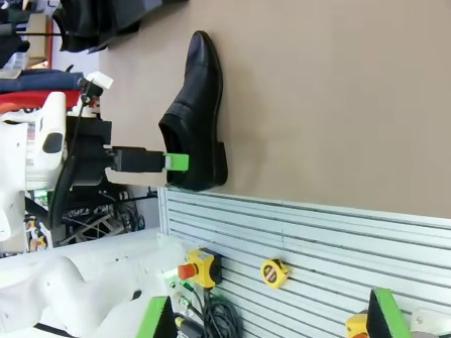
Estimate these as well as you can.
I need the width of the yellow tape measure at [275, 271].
6.1 centimetres
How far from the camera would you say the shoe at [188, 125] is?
55.5 centimetres
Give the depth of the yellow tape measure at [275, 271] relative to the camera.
74.1 centimetres
